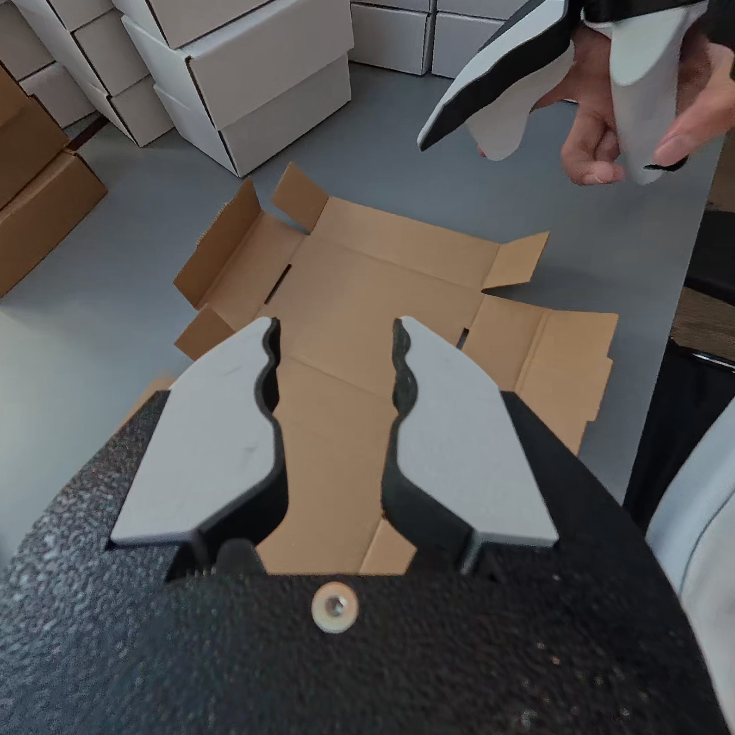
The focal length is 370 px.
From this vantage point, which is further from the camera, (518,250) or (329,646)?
(518,250)

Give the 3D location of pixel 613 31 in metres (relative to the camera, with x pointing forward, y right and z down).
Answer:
(0.184, 0.118, -0.164)

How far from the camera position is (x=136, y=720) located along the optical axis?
0.040m

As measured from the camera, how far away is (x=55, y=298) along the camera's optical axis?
303mm

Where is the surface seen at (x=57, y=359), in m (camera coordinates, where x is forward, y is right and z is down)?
(0.279, -0.250, -0.007)

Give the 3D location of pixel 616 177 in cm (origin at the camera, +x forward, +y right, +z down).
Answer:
(24.0, 15.3, -11.8)

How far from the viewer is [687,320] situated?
3.597ft

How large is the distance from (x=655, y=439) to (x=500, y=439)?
259 millimetres

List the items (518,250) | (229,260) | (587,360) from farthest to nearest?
(229,260), (518,250), (587,360)

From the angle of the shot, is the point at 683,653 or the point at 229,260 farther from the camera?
the point at 229,260

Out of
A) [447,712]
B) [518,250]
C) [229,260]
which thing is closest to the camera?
[447,712]

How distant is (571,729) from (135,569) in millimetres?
58

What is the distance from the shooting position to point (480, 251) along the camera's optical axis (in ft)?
0.930

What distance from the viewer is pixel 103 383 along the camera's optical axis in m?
0.269

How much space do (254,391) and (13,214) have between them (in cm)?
36.8

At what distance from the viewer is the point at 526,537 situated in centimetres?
6.5

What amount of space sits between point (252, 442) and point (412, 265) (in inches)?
9.47

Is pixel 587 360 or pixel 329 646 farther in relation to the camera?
pixel 587 360

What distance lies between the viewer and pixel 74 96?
1.252 ft

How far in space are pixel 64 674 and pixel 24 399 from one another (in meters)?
0.321

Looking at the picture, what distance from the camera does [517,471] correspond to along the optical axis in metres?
0.075

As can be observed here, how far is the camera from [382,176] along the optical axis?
338mm

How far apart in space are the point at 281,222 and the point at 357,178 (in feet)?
0.289
